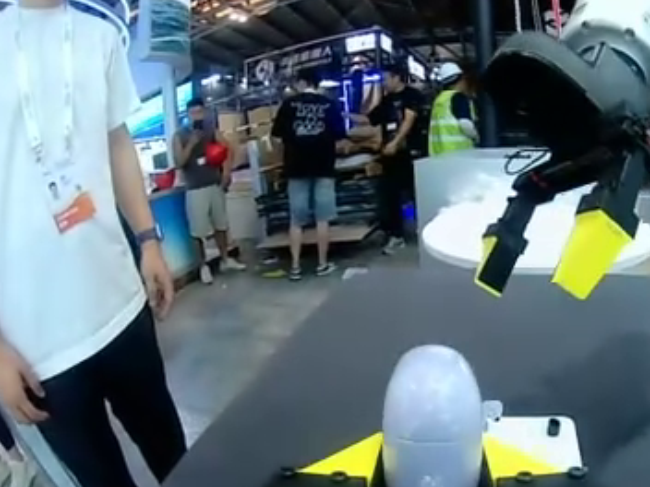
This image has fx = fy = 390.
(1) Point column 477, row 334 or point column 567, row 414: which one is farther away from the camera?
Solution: Probably point column 477, row 334.
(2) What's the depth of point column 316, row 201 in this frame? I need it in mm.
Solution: Around 2945 mm.
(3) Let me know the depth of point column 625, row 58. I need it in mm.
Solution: Around 196 mm.
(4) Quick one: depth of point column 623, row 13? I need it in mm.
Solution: 188 mm.
